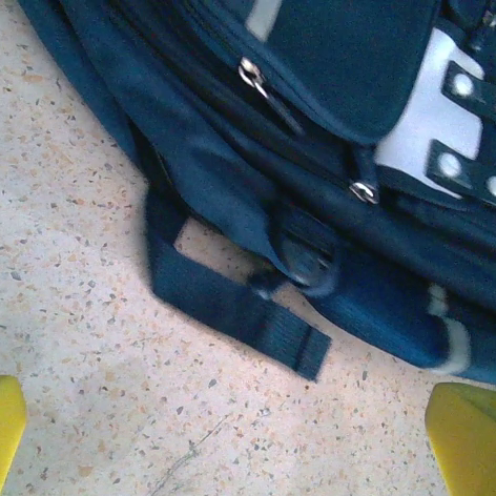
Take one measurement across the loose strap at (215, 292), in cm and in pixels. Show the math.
Real size ≈ 11.3 cm
Edge pixels: (145, 233), (315, 378)
Size in the image = √((315 − 145)² + (378 − 233)²) = 223 px
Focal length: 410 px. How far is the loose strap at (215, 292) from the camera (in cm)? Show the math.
Depth = focal length × real size ÷ size in the image = 410 × 11.3 ÷ 223 = 20.8 cm
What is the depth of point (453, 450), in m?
0.084
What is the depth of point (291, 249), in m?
0.179
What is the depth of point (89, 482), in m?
0.154
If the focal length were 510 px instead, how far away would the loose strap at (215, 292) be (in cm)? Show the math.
Depth = focal length × real size ÷ size in the image = 510 × 11.3 ÷ 223 = 25.8 cm
